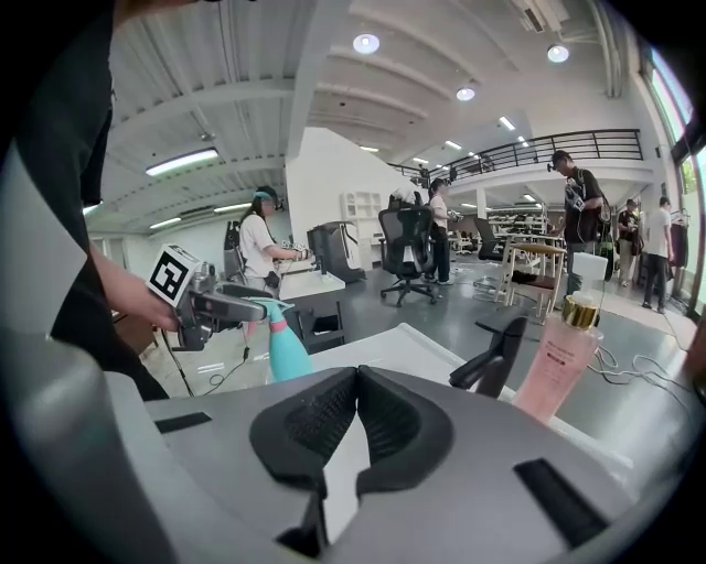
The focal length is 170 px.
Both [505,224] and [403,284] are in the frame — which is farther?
[505,224]

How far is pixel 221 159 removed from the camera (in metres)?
2.181

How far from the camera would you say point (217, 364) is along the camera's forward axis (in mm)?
1483

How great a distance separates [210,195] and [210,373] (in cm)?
466.8

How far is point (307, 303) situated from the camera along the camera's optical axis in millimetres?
1041

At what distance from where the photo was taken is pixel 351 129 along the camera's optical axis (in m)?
5.417

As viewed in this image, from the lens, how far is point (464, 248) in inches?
219.69

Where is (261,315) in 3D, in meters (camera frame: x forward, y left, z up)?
(0.232, 0.141, -0.046)

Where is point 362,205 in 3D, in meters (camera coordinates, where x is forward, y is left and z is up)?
(3.851, -0.166, 1.942)

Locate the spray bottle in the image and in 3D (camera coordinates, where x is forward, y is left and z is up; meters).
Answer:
[285,347], at (0.287, 0.131, -0.117)

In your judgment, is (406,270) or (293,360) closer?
(293,360)

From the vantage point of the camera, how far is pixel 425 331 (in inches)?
51.92

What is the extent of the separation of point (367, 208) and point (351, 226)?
152.4cm

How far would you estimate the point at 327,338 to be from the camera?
3.880ft

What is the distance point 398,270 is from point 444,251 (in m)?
1.238

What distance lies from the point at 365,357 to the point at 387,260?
146.9cm

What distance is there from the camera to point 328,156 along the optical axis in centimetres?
318.9

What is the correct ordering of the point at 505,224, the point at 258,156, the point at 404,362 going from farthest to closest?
1. the point at 505,224
2. the point at 258,156
3. the point at 404,362
